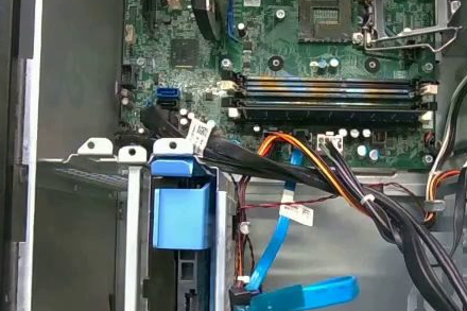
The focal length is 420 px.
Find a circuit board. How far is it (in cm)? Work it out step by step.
Pixel: (291, 16)
Edge pixels: (124, 52), (435, 63)
Span in pixels = sqrt((435 - 124)^2 + (63 - 52)^2) = 311 px
Real span: about 24.2 cm
Depth = focal length * real span / span in pixels = 420 * 24.2 / 311 = 32.7 cm
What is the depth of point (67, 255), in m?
0.24
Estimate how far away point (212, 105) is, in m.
0.33
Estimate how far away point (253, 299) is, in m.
0.24
